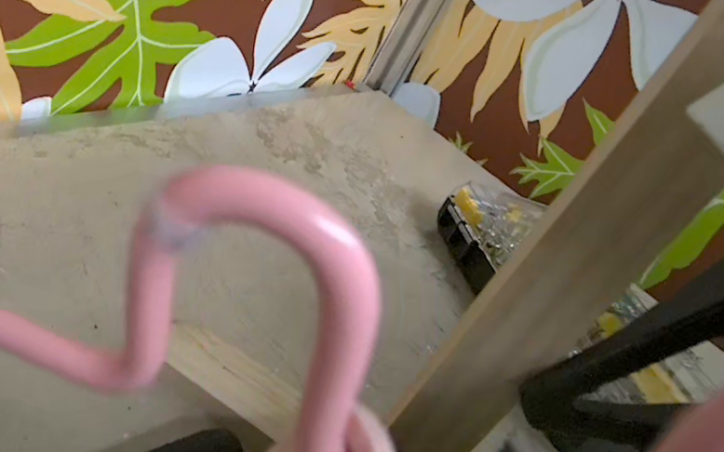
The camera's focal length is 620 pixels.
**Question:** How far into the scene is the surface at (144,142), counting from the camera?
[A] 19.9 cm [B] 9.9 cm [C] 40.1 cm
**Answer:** [C] 40.1 cm

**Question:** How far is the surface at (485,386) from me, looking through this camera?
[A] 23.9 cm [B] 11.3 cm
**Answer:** [A] 23.9 cm

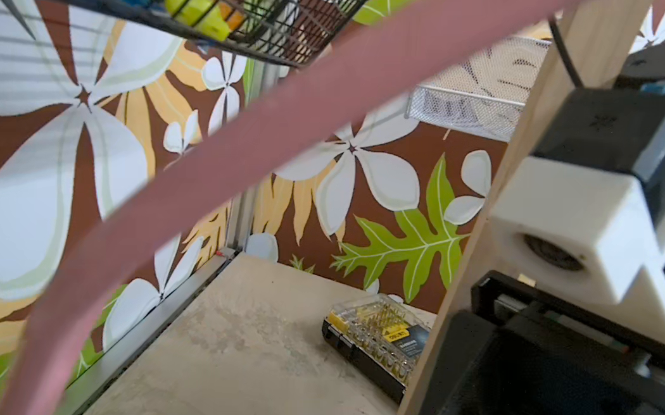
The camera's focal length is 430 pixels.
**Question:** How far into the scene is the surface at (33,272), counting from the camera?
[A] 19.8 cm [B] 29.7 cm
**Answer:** [B] 29.7 cm

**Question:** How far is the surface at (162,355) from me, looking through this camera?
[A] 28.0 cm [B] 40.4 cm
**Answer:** [B] 40.4 cm

